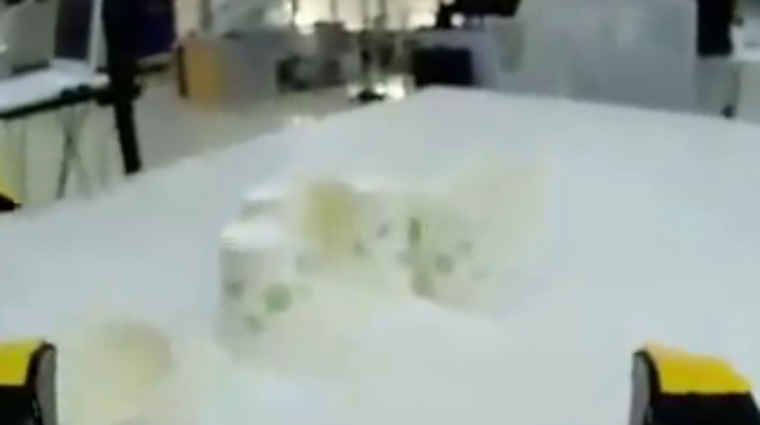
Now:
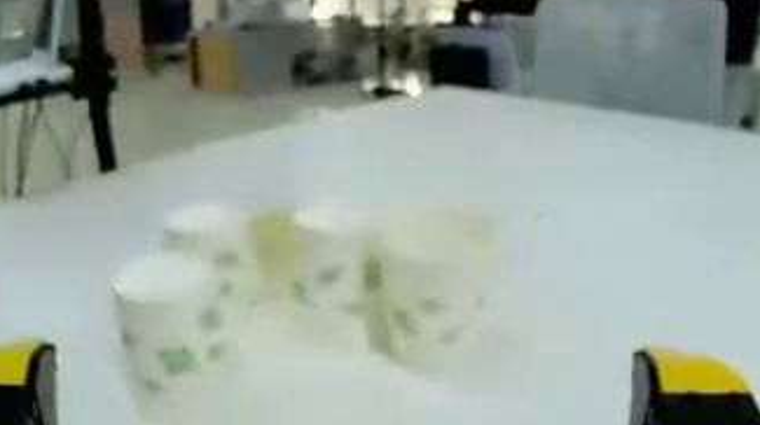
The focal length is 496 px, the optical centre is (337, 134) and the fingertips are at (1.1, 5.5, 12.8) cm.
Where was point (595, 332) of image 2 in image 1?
[590, 311]
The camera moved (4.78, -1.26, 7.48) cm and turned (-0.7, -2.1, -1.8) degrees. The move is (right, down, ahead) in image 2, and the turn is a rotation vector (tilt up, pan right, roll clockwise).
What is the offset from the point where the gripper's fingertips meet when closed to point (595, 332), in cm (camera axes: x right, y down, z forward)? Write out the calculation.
Match in image 1: (590, 311)
Lens distortion: too large to triangulate
Depth by eye ≈ 28.1 cm
Right of the camera ≈ 17.3 cm
Down from the camera ≈ 13.4 cm
From the fingertips = (right, down, depth) - fingertips = (17.3, 13.4, 28.1) - (1.1, 5.5, 12.8) = (16.2, 7.9, 15.3) cm
Between the fingers? no
